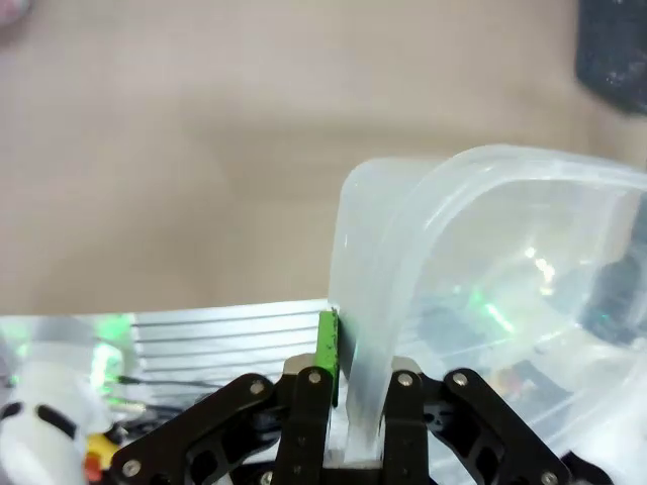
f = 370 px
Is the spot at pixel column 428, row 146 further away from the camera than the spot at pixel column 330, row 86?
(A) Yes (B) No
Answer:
A
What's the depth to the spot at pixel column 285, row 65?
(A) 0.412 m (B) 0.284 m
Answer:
B
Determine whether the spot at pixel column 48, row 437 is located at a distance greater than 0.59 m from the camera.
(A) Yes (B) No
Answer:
B
